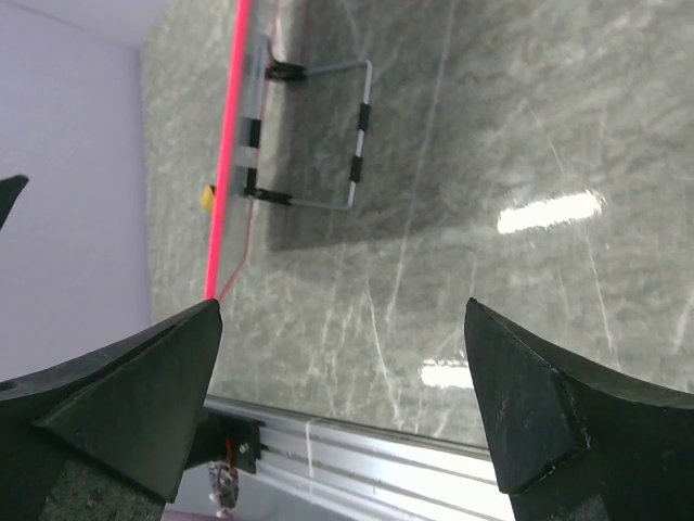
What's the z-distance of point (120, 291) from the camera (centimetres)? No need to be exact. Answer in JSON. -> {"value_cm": 82}
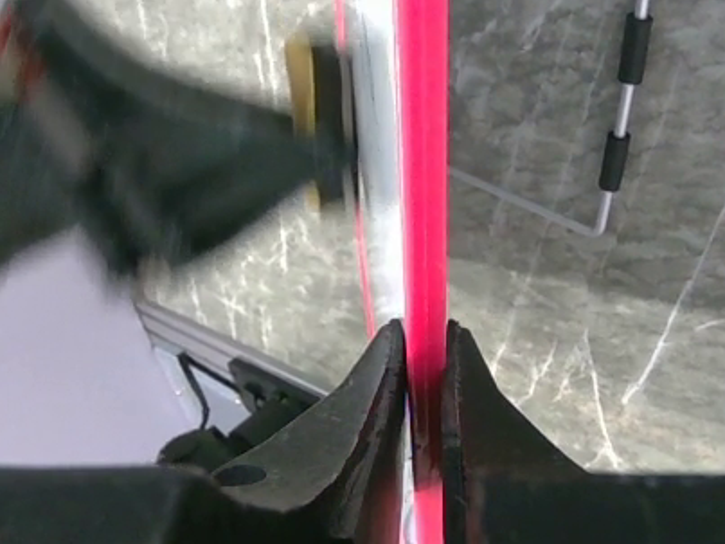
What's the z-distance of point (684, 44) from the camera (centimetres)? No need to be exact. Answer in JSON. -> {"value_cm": 26}
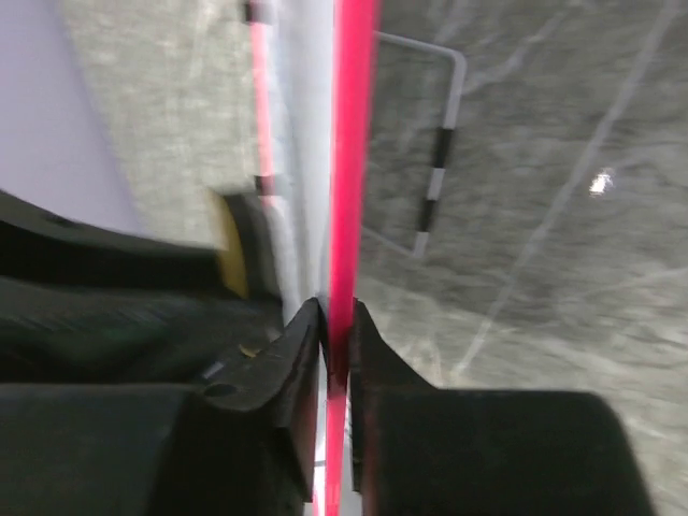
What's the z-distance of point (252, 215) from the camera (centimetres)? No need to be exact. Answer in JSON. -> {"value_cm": 15}
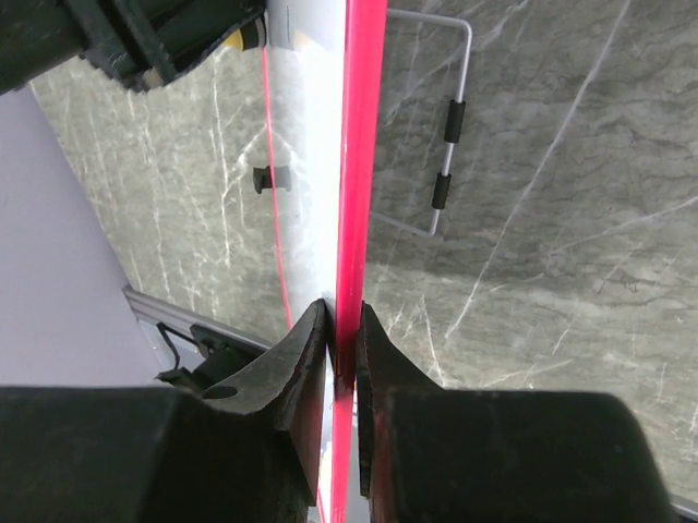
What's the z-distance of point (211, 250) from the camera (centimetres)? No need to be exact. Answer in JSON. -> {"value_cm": 55}
